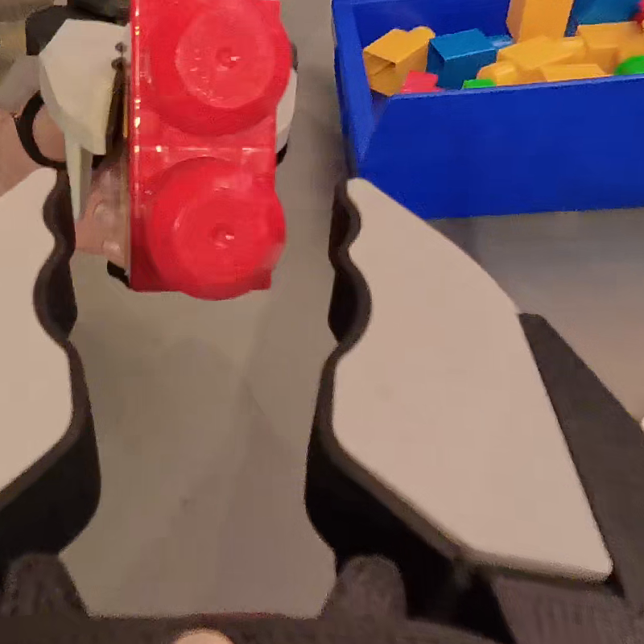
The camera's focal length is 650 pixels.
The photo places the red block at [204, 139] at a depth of twelve centimetres.
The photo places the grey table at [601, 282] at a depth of thirty-eight centimetres.
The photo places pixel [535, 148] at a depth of thirty-six centimetres.
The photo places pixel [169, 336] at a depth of thirty-six centimetres.
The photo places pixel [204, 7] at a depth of eleven centimetres.
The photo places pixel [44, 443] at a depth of seven centimetres.
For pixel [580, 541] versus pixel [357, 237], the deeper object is pixel [357, 237].
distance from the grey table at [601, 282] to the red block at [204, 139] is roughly thirty-one centimetres
